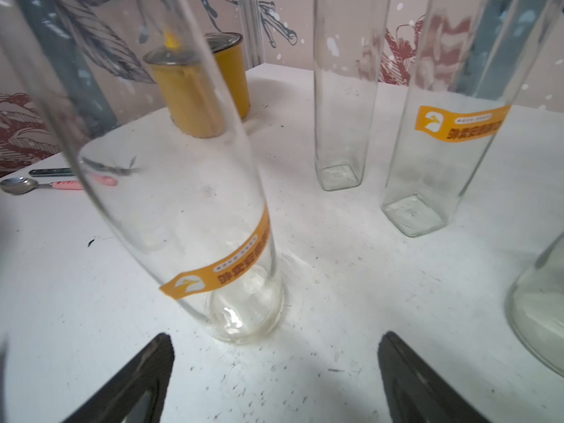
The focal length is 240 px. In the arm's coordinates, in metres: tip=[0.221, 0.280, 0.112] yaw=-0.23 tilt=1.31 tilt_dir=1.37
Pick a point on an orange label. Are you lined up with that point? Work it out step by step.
Orange label: pixel (450, 127)
Going straight down, the gripper lands at: (294, 406)
Gap right in the image ≈ 0.123 m
Gap up in the image ≈ 0.120 m
Image right, in the arm's axes = (cos(yaw), sin(yaw)) = (cos(-0.23), sin(-0.23)) = (0.974, -0.228)
Image up, in the arm's axes = (-sin(yaw), cos(yaw)) = (0.228, 0.974)
Move = gap right × image right + gap up × image up = 0.123 × (0.974, -0.228) + 0.120 × (0.228, 0.974) = (0.147, 0.089) m
Goal = tip + move = (0.221, 0.280) + (0.147, 0.089) = (0.368, 0.369) m
Distance to move = √(0.147² + 0.089²) = 0.172 m
Lined up (within 0.02 m)? 0.172 ≥ 0.02, so no
